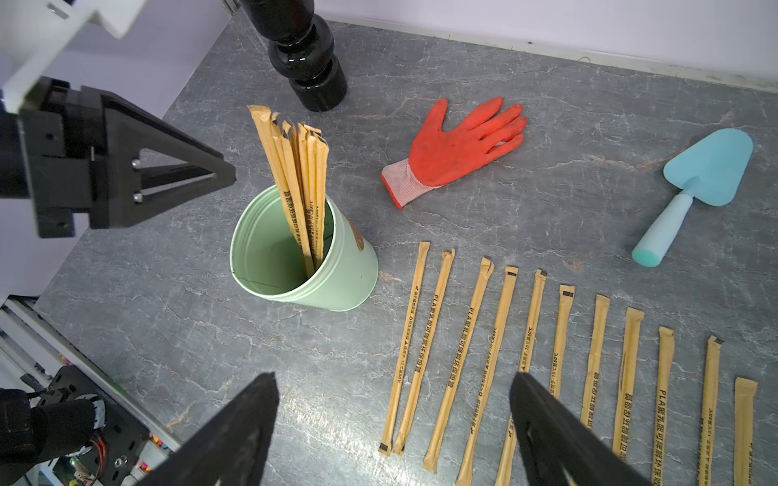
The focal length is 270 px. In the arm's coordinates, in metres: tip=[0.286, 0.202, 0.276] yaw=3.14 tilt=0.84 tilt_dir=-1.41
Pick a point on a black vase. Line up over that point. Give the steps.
Black vase: at (307, 63)
Where the gripper would land: (429, 359)
Offset right in the image ≈ -0.156 m
Offset up in the image ≈ 0.375 m
Image right, in the arm's axes = (cos(yaw), sin(yaw)) = (cos(3.14), sin(3.14)) = (-1.000, 0.002)
Image up, in the arm's axes = (-sin(yaw), cos(yaw)) = (-0.002, -1.000)
Move = offset right × image right + offset up × image up = -0.156 × (-1.000, 0.002) + 0.375 × (-0.002, -1.000) = (0.155, -0.375) m
Goal = tip + move = (0.286, 0.202) + (0.155, -0.375) = (0.441, -0.173) m
Distance to move = √(0.155² + (-0.375)²) = 0.406 m
Lined up to begin with (within 0.02 m)? 0.406 ≥ 0.02, so no
